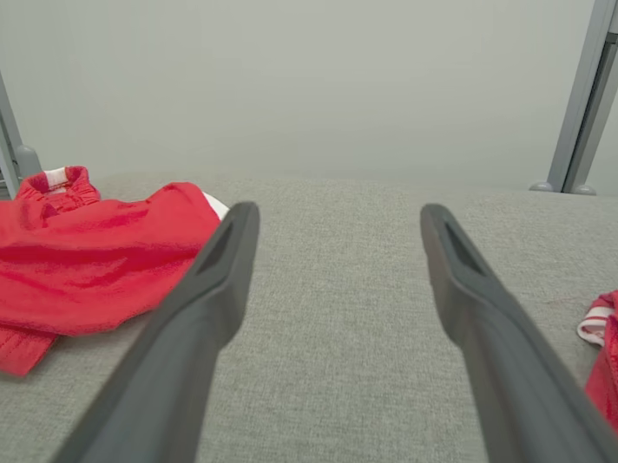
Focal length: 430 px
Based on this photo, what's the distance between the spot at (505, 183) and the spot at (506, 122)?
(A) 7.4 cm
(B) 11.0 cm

B

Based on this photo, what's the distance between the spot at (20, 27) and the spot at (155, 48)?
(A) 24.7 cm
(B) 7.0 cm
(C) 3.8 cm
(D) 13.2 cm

A

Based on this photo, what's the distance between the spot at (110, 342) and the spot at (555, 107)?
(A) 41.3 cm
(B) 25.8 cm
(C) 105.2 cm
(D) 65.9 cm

D

